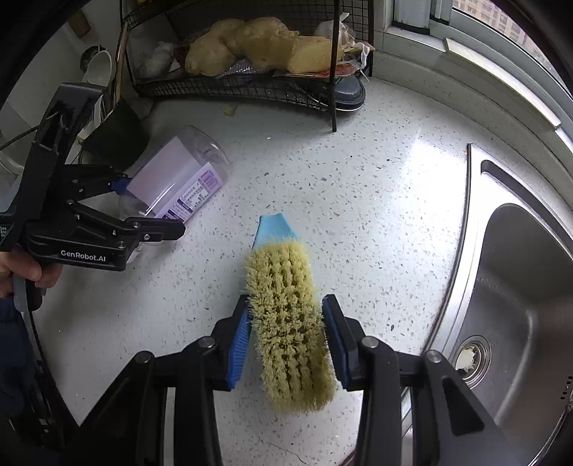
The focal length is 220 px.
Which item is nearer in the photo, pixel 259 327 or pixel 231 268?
pixel 259 327

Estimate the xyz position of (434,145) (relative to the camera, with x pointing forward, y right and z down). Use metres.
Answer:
(0.196, 0.173, -0.117)

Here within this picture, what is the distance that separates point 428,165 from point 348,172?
3.75 inches

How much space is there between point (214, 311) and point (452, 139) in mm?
338

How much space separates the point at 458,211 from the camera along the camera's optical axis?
0.170m

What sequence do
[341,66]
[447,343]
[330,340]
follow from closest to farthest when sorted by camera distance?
[330,340]
[447,343]
[341,66]

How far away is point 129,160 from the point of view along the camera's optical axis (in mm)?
262

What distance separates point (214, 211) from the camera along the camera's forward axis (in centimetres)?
21.1

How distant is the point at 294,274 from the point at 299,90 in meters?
0.207

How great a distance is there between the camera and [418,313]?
0.498 feet

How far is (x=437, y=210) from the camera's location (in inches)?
6.86

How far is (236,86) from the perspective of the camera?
0.221m

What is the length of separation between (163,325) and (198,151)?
0.174 meters

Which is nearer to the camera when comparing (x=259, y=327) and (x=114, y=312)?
(x=259, y=327)

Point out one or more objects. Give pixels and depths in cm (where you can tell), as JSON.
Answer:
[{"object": "scrub brush", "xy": [290, 323], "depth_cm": 9.8}, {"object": "steel sink", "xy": [519, 305]}]

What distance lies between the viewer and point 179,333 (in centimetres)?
17.8

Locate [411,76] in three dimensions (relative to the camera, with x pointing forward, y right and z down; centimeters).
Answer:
(20.2, 17.4, -23.7)

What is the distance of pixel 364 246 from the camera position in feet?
0.577
